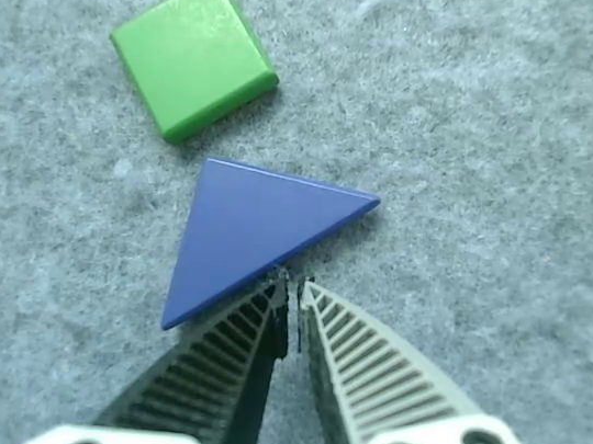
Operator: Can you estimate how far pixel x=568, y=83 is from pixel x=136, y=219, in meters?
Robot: 0.123 m
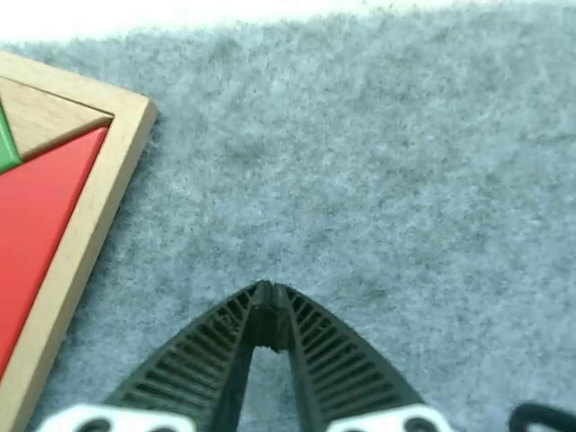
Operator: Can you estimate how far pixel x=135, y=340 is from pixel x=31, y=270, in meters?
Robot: 0.040 m
